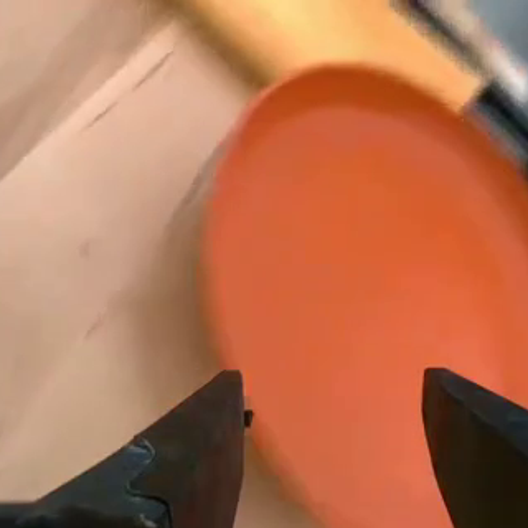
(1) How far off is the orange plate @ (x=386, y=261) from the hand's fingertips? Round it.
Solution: 5 inches
